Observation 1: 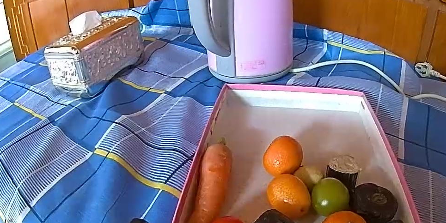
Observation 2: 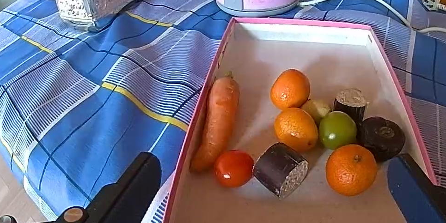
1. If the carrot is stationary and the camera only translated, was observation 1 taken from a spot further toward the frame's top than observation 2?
Yes.
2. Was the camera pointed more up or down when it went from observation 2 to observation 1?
Up.
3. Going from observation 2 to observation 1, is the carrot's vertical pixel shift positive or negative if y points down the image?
Positive.
